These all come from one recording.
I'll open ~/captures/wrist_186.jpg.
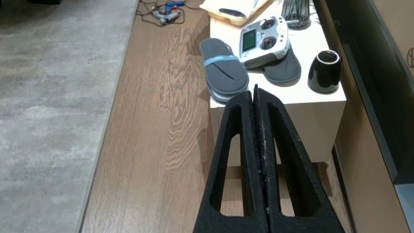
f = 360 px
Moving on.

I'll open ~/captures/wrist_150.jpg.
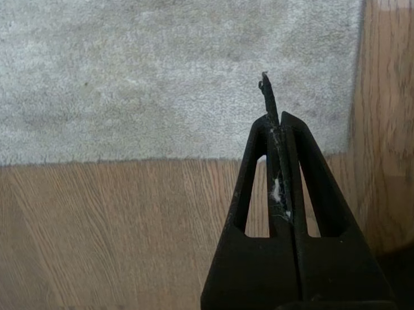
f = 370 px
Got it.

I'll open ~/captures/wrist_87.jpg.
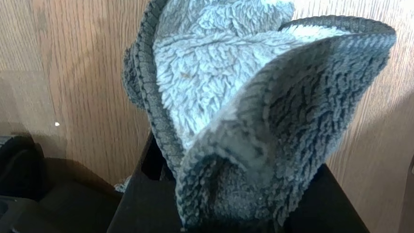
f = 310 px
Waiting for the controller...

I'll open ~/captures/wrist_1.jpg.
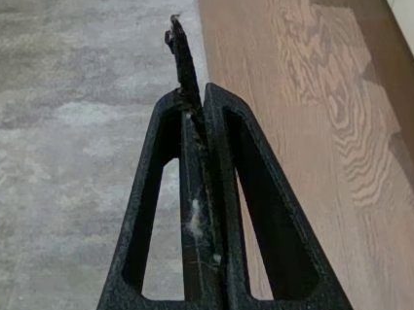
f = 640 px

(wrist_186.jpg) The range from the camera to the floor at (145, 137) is 5 feet.
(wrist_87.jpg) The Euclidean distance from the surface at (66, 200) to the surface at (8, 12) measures 1 foot.
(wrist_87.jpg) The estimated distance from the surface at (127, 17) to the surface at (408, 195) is 2 feet.
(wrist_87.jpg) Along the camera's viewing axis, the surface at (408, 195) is 2 feet out.
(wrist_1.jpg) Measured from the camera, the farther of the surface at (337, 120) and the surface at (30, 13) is the surface at (30, 13).
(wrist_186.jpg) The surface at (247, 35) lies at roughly 4 feet from the camera.
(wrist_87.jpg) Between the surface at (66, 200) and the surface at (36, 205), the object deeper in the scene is the surface at (66, 200).
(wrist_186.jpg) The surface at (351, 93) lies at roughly 4 feet from the camera.
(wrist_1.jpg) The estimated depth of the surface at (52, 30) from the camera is 6 feet.
